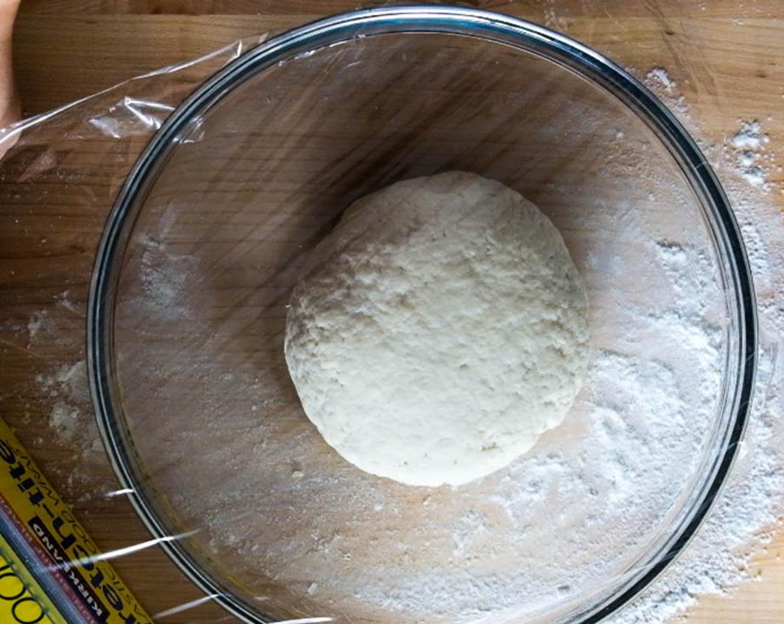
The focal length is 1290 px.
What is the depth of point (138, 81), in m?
0.548
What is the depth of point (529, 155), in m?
0.546
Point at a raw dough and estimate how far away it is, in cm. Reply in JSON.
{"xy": [437, 330], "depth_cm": 50.2}
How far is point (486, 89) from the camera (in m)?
0.544
